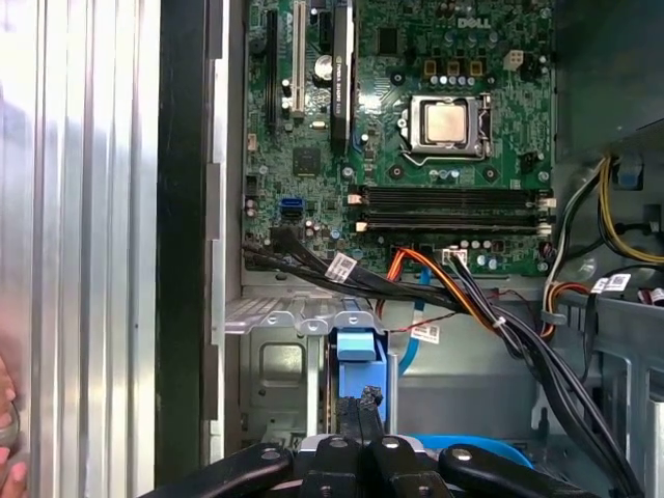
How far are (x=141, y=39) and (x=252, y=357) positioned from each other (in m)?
0.280

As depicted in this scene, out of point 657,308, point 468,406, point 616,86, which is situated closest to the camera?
point 657,308

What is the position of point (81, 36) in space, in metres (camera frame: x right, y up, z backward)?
(-0.208, 0.182, -0.339)

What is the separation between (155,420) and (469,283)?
0.208 meters

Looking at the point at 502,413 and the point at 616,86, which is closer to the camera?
the point at 616,86

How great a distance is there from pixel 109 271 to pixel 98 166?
0.287 ft

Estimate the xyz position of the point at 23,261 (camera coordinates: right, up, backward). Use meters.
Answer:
(-0.255, -0.006, -0.337)

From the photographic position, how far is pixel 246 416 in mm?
334

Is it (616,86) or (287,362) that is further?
(287,362)

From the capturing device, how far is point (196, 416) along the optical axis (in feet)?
0.548

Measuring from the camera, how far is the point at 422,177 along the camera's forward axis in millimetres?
326

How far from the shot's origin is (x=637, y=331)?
0.778 ft

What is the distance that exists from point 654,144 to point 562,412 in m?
0.196

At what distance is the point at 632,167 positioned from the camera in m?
0.337

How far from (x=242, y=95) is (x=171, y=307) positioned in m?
0.215

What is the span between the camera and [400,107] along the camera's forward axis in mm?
326

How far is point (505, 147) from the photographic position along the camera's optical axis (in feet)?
1.077

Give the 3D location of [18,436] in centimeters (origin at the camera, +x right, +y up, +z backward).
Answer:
(-25.8, -15.0, -33.6)

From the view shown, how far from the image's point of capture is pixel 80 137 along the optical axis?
338mm

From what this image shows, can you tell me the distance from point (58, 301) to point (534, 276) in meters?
0.395

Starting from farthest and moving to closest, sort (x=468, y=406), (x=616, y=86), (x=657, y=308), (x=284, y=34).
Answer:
(x=468, y=406) > (x=284, y=34) > (x=616, y=86) > (x=657, y=308)

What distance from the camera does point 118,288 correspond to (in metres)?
0.338

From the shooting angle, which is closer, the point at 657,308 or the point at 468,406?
the point at 657,308
